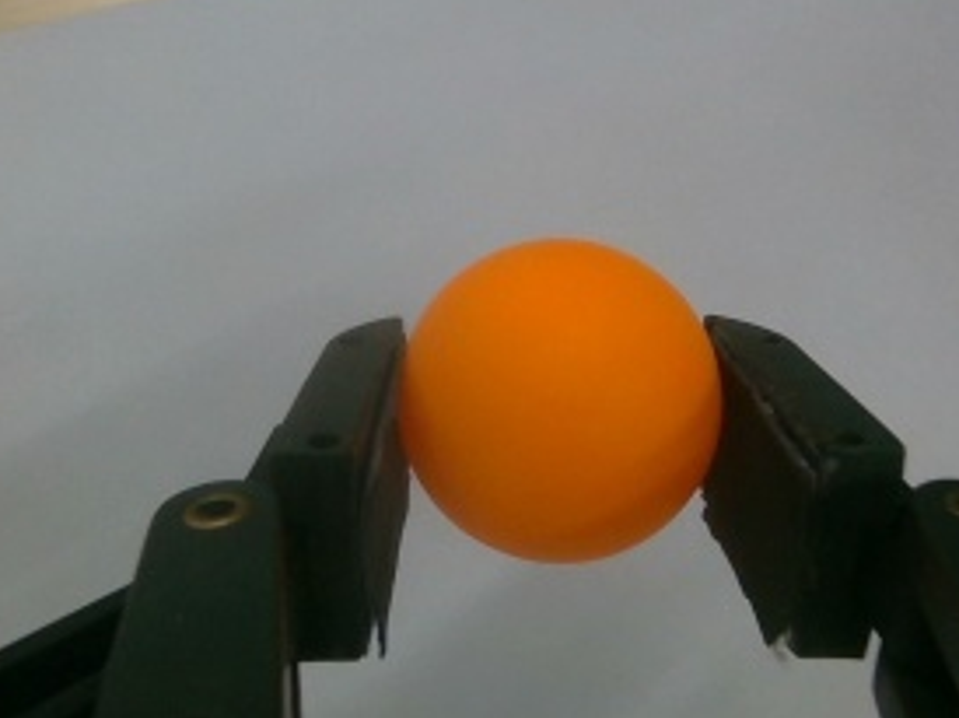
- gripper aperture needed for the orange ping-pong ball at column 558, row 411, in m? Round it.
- 0.03 m wide.
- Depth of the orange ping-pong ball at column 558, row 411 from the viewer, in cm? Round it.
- 7 cm or so.
